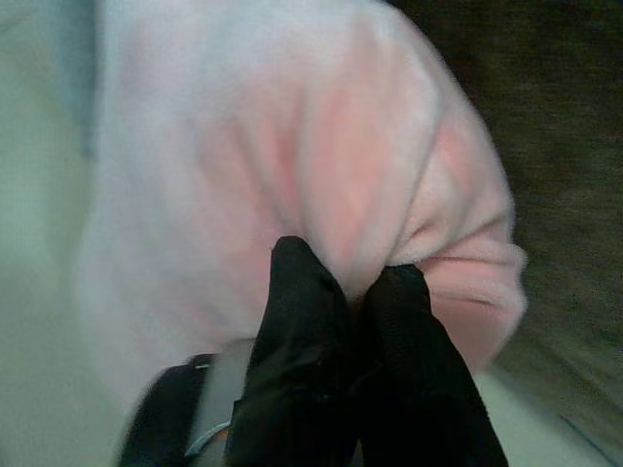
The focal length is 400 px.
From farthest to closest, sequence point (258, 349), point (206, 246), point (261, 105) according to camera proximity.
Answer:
point (206, 246) → point (261, 105) → point (258, 349)

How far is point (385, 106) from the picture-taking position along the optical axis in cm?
7.4

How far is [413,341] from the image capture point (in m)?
0.06

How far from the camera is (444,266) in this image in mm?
93

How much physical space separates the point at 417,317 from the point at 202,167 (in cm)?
7.0

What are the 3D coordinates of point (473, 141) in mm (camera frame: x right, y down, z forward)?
(33, -18, 80)

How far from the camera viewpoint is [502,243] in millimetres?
97

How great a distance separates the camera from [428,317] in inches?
2.61

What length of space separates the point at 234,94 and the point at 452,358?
72 millimetres

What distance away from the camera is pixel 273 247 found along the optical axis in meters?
0.09

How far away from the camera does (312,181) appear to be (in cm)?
7.9

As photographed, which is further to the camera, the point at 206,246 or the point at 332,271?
the point at 206,246

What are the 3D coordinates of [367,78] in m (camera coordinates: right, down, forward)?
(0.010, -0.029, 0.075)

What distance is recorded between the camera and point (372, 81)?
0.247 feet

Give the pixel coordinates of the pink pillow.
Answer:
(292, 165)

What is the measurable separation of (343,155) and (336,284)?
2.5 cm

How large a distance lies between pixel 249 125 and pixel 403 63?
0.04m

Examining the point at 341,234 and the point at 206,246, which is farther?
the point at 206,246
